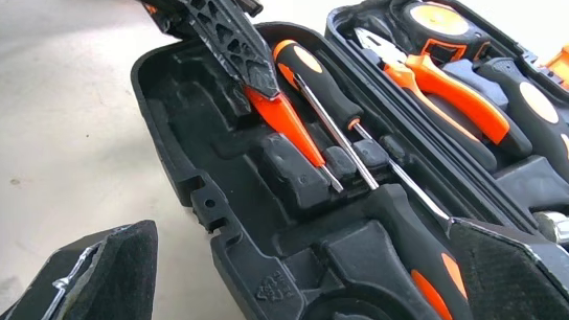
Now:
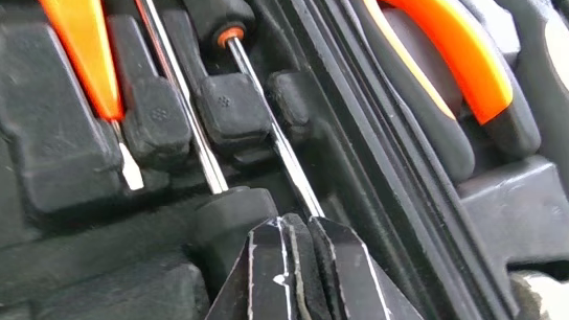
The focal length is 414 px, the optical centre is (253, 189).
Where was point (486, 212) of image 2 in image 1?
[510, 184]
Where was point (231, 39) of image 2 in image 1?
[355, 124]
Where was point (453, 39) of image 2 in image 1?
[468, 103]
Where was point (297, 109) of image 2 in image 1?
[398, 150]
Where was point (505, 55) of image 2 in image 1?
[500, 106]
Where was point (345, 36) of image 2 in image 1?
[413, 112]
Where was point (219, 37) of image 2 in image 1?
[348, 125]
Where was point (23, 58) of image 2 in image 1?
[278, 146]
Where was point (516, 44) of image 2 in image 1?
[505, 99]
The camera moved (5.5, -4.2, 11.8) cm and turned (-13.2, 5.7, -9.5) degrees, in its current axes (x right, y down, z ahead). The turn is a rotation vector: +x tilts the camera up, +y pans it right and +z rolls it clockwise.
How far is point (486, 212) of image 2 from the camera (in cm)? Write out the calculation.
In image 1: (510, 184)
Lens distortion: small
With the camera's turn undone = (510, 184) rotated by (13.2, -5.7, 9.5) degrees = (465, 128)
Parallax in y = 128 - 212 = -84 px
Pixels from centre = 128 - 189 = -61 px
Depth = (focal length × move down - pixels from centre × move ahead) / parallax = (414 × (-4.2) - (-61) × 11.8) / (-84) = (-1738.8 - (-719.8)) / (-84) = -1019 / (-84) = 12.1 cm
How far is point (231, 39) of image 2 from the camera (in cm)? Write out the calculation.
In image 1: (355, 124)
Lens distortion: small
With the camera's turn undone = (355, 124) rotated by (13.2, -5.7, 9.5) degrees = (335, 39)
Parallax in x = 335 - 231 = 104 px
Pixels from centre = 335 - 253 = 82 px
Depth = (focal length × move right - pixels from centre × move ahead) / parallax = (414 × 5.5 - 82 × 11.8) / 104 = (2277 - 967.6) / 104 = 1309.4 / 104 = 12.6 cm
